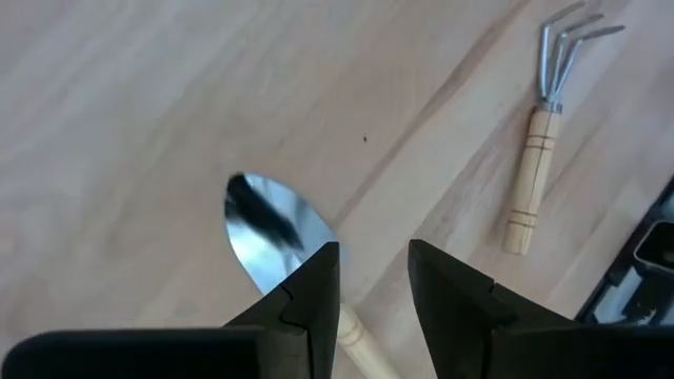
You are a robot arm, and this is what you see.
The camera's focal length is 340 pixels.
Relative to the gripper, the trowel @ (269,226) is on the left.
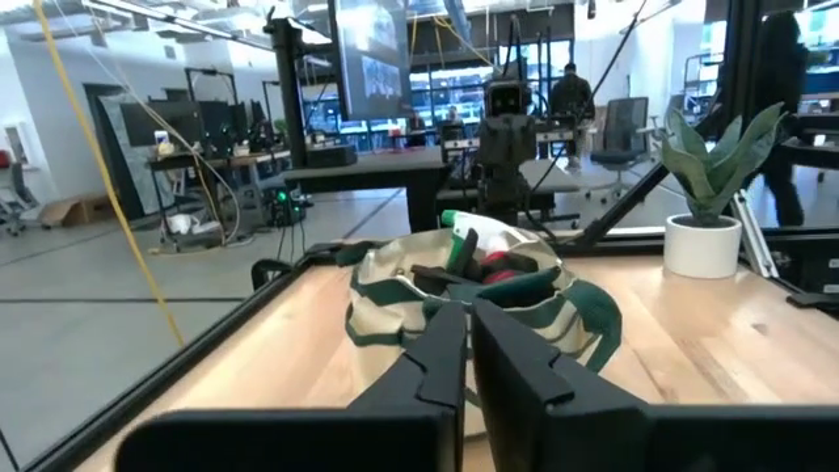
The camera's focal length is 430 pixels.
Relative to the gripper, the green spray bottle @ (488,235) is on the right.
